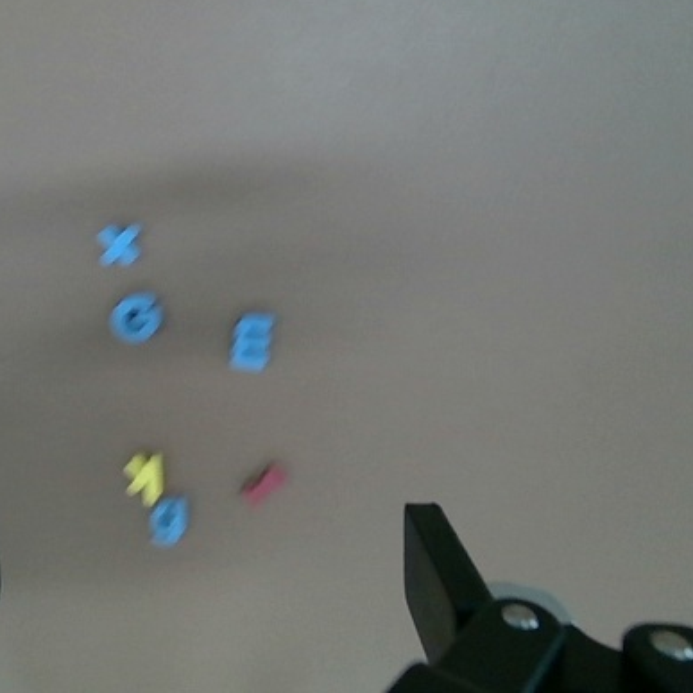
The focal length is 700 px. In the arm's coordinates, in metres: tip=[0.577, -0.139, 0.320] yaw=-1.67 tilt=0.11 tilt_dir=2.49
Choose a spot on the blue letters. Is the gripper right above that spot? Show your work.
Blue letters: pixel (138, 317)
Where the gripper would land: (251, 255)
Gap right in the image ≈ -0.080 m
Gap up in the image ≈ -0.043 m
Image right, in the arm's axes = (cos(yaw), sin(yaw)) = (cos(-1.67), sin(-1.67)) = (-0.099, -0.995)
Image up, in the arm's axes = (-sin(yaw), cos(yaw)) = (0.995, -0.099)
Move = gap right × image right + gap up × image up = -0.080 × (-0.099, -0.995) + (-0.043) × (0.995, -0.099) = (-0.035, 0.084) m
New position = tip + move = (0.577, -0.139) + (-0.035, 0.084) = (0.542, -0.055) m
Length of the move = √((-0.035)² + 0.084²) = 0.091 m
Lined up (within 0.02 m)? 0.091 ≥ 0.02, so no
